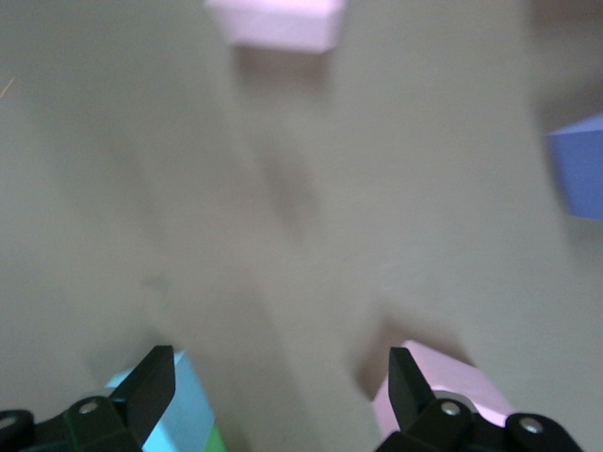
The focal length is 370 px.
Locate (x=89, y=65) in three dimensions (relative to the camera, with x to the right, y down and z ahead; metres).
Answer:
(-0.141, -0.109, 0.238)

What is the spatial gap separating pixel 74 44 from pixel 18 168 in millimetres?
92

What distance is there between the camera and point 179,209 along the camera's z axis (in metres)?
0.255

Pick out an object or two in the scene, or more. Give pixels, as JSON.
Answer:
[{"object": "pink block", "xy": [442, 387]}]

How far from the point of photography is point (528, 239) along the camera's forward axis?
26.0 cm

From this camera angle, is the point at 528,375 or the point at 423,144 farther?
the point at 528,375

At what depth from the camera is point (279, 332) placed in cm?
27.1

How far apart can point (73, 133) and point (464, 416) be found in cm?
27.5

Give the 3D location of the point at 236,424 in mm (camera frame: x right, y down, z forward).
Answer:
(-53, 152, 283)

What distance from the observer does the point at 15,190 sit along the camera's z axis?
252 mm

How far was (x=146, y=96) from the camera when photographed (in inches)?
9.53

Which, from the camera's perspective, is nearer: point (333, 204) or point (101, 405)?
point (101, 405)

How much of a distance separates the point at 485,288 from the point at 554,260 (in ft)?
0.174

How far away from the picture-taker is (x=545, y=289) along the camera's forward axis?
0.266 meters

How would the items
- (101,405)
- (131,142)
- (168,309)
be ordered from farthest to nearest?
(168,309) > (131,142) > (101,405)

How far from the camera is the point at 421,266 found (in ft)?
0.863

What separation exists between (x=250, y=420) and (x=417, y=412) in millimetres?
209

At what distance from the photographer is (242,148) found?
248mm
